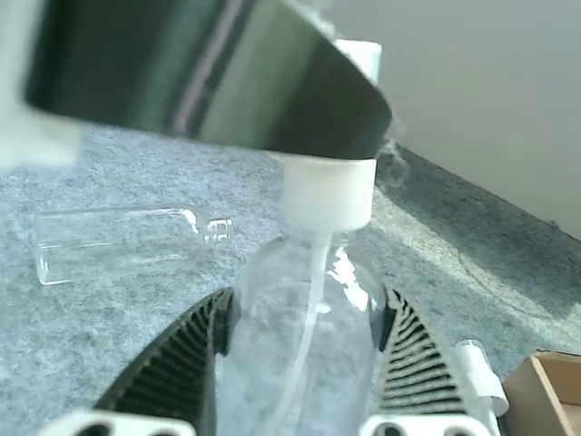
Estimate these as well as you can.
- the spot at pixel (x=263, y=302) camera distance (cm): 10
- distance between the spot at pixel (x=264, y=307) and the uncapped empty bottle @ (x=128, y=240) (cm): 20
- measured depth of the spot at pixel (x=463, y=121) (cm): 43
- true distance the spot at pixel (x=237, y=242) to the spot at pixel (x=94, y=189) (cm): 11
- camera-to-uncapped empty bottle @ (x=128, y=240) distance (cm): 27
